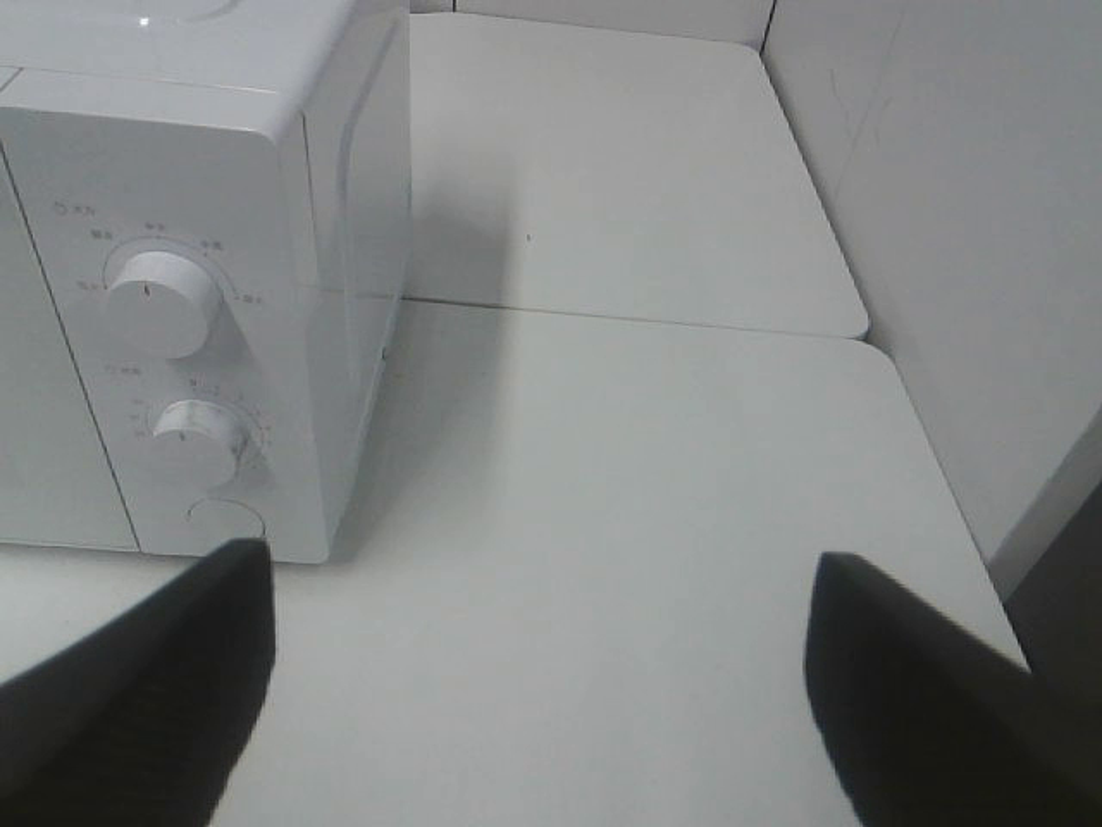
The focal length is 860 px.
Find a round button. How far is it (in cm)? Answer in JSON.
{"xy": [162, 305], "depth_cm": 30.7}
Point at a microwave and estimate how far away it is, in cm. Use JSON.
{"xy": [204, 164], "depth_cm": 29.0}
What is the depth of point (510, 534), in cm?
47.3
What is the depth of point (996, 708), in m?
0.081
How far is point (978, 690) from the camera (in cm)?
8.4
